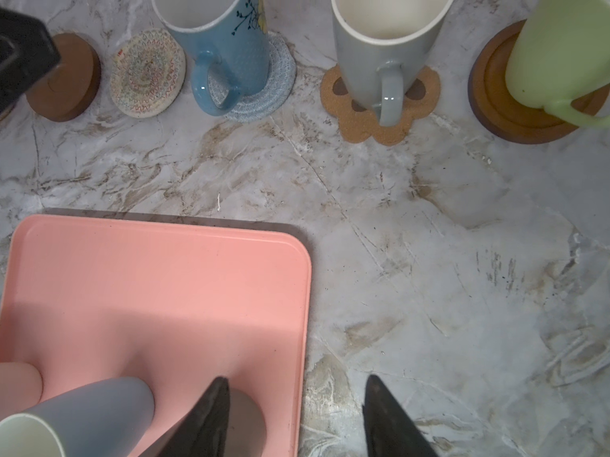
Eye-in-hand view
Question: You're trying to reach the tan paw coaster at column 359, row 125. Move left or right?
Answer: Right

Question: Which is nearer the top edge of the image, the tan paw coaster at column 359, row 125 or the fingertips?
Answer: The tan paw coaster at column 359, row 125

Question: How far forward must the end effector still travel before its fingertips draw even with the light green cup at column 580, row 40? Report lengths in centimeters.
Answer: 14.1 cm

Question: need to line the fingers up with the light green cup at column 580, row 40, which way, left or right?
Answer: Right

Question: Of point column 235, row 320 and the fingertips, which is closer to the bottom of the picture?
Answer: The fingertips

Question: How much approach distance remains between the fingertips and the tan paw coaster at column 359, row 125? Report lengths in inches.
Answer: 9.1 in

